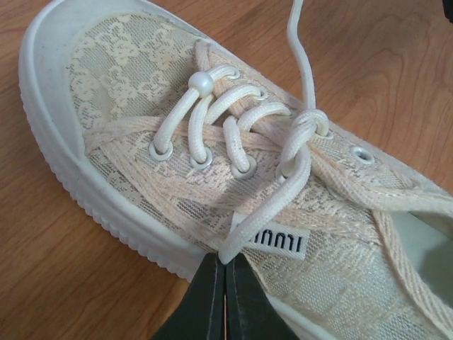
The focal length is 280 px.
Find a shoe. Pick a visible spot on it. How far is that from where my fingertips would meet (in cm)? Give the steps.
Where the fingertips would meet: at (225, 271), depth ≈ 9.5 cm
Shoe: at (191, 156), depth ≈ 10.1 cm
Forward = object depth - fingertip depth = 10.1 - 9.5 = 0.6 cm
Right of the fingertips ≈ -1.3 cm
Down from the fingertips ≈ -4.0 cm
Straight-line distance = sqrt(forward^2 + right^2 + down^2) = sqrt(0.6^2 + (-1.3)^2 + (-4.0)^2) = 4.2 cm
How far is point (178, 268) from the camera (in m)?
0.107
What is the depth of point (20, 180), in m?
0.134
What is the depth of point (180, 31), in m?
0.124
